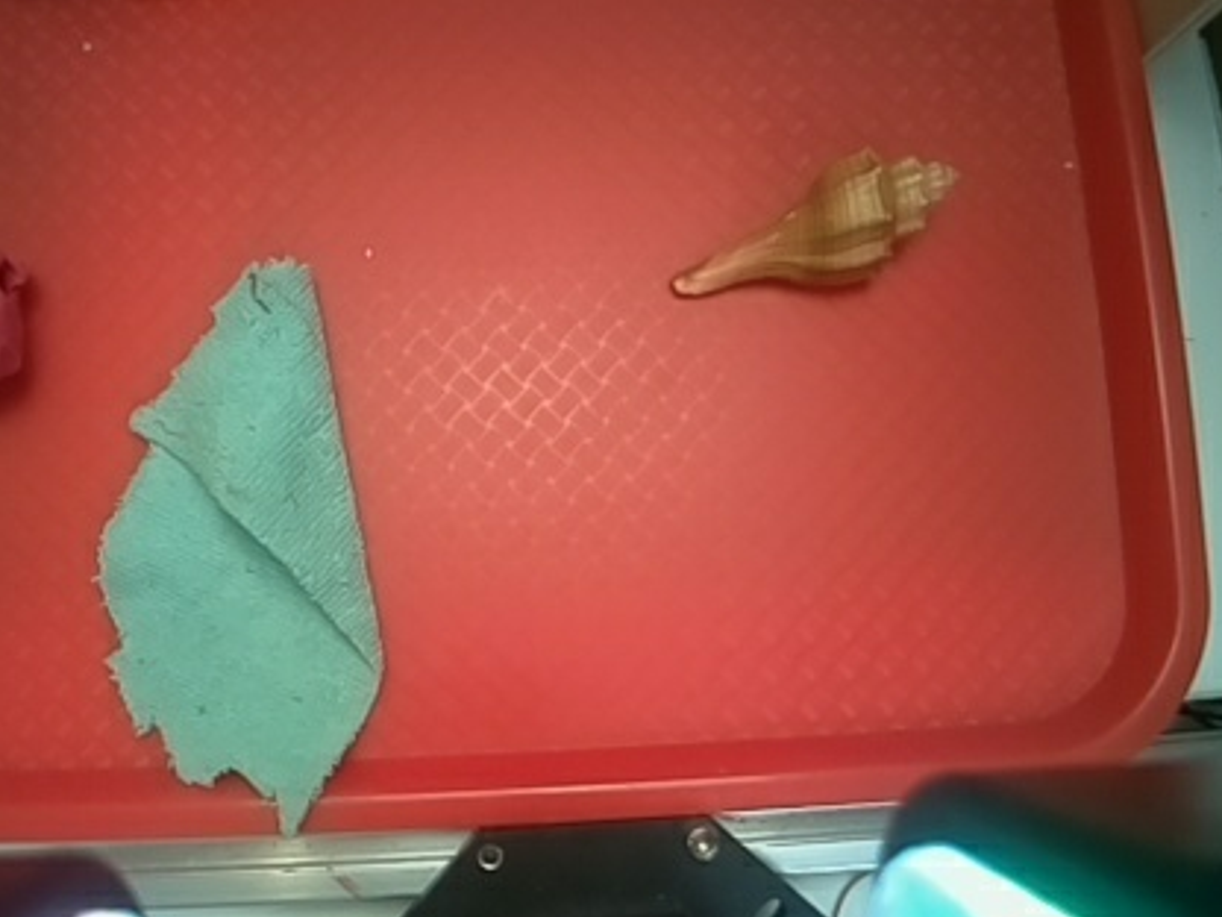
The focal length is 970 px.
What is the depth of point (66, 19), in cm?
29.9
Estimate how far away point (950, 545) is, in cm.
29.6
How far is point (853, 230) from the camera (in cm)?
27.4
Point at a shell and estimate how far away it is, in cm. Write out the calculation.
Pixel: (823, 227)
Edge pixels: (797, 207), (852, 284)
Size in the image = √((852 − 797)² + (284 − 207)²) = 95 px
Actual size ≈ 2.8 cm
Distance = focal length × actual size / size in the image = 970 × 2.8 / 95 = 28.6 cm
